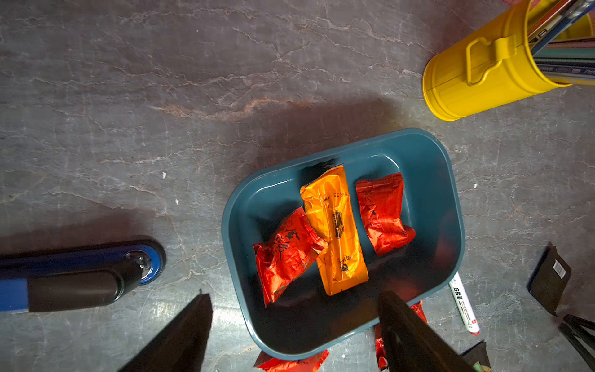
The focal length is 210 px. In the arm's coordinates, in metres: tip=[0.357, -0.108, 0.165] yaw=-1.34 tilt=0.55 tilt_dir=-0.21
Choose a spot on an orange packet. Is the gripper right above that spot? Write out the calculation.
Orange packet: pixel (325, 195)
Going straight down, the gripper lands at: (263, 234)
Gap right in the picture ~ 0.065 m
Gap up in the picture ~ 0.042 m
Picture right, in the arm's axes = (cos(yaw), sin(yaw)) = (cos(-1.34), sin(-1.34)) = (0.229, -0.973)
Picture up, in the arm's axes = (-sin(yaw), cos(yaw)) = (0.973, 0.229)
Move = gap right * picture right + gap up * picture up = 0.065 * (0.229, -0.973) + 0.042 * (0.973, 0.229) = (0.056, -0.054) m
Target = tip + move = (0.357, -0.108) + (0.056, -0.054) = (0.413, -0.162) m
Distance to move = sqrt(0.056**2 + (-0.054)**2) = 0.078 m
Lined up (within 0.02 m)? 0.078 >= 0.02, so no
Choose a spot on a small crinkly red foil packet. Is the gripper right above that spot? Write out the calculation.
Small crinkly red foil packet: pixel (286, 256)
Going straight down, the gripper lands at: (263, 234)
Gap right in the picture ~ 0.018 m
Gap up in the picture ~ -0.014 m
Picture right, in the arm's axes = (cos(yaw), sin(yaw)) = (cos(-1.34), sin(-1.34)) = (0.229, -0.973)
Picture up, in the arm's axes = (-sin(yaw), cos(yaw)) = (0.973, 0.229)
Move = gap right * picture right + gap up * picture up = 0.018 * (0.229, -0.973) + (-0.014) * (0.973, 0.229) = (-0.010, -0.021) m
Target = tip + move = (0.357, -0.108) + (-0.010, -0.021) = (0.347, -0.129) m
Distance to move = sqrt((-0.010)**2 + (-0.021)**2) = 0.023 m
Lined up (within 0.02 m)? 0.023 >= 0.02, so no
